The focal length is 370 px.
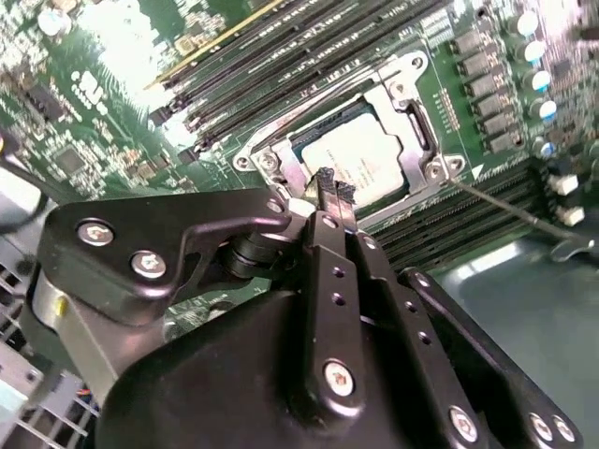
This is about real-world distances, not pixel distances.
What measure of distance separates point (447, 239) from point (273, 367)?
0.170m

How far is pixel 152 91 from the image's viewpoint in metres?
0.169

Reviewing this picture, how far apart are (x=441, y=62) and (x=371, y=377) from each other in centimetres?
14.8

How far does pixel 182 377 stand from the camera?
57mm

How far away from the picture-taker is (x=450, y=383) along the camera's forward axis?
7.3cm

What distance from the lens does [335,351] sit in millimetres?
67

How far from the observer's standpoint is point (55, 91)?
16.9 centimetres

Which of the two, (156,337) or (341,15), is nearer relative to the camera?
(156,337)

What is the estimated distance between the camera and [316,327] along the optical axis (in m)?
0.070

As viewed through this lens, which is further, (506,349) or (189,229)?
(506,349)

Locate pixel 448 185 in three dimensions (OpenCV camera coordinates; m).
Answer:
(0.080, -0.020, 0.197)

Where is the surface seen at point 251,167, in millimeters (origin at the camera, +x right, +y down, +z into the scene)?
(-23, -28, 188)

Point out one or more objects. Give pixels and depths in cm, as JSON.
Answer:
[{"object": "seated cpu", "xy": [364, 155], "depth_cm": 17.9}]

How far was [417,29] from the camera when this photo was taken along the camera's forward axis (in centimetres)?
16.0

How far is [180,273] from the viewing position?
74 millimetres

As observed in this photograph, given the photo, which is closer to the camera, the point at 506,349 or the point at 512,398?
the point at 512,398

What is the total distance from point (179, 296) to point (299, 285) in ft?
0.099

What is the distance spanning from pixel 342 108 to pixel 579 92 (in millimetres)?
115
